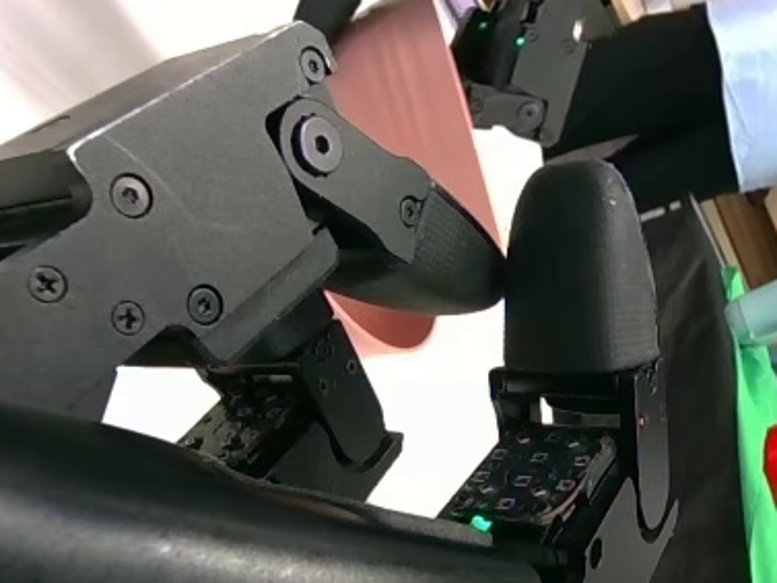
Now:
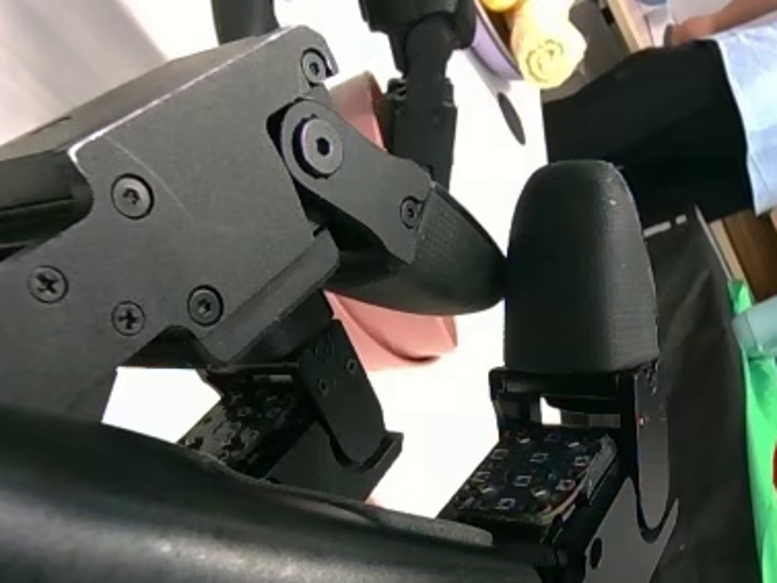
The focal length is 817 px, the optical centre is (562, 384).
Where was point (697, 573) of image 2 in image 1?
[686, 560]
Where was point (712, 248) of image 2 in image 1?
[705, 235]
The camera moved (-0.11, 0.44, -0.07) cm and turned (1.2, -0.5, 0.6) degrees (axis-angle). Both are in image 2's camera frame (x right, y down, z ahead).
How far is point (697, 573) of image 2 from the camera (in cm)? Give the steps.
In image 1: (686, 560)
Lens distortion: small
With the camera's turn undone = (686, 560) rotated by (-1.2, 0.5, -0.6) degrees = (696, 577)
Parallax in y = 577 - 573 = 4 px, too small to triangulate
Depth ≈ 94.1 cm
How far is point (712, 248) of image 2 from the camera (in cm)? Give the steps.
In image 1: (705, 235)
Lens distortion: small
With the camera's turn undone = (705, 235) rotated by (-1.2, 0.5, -0.6) degrees = (710, 251)
Parallax in y = 251 - 248 = 3 px, too small to triangulate
Depth ≈ 117.2 cm
